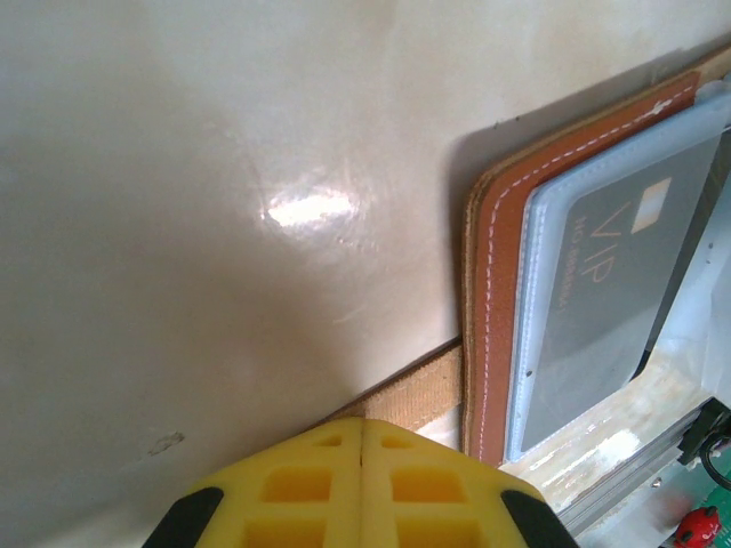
The z-distance from the camera to pixel (711, 312) is 15.4 centimeters.
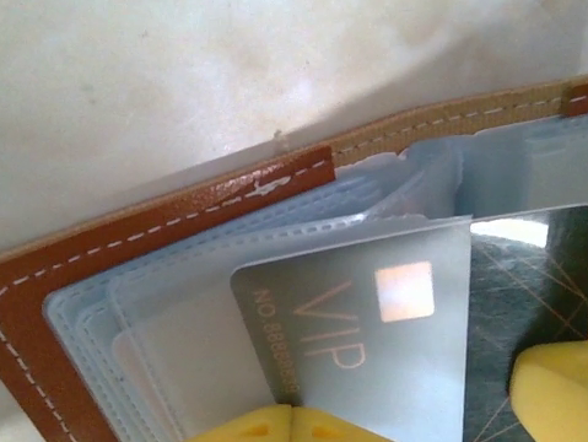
The z-distance from the camera to pixel (190, 5) is 6.2 centimeters.
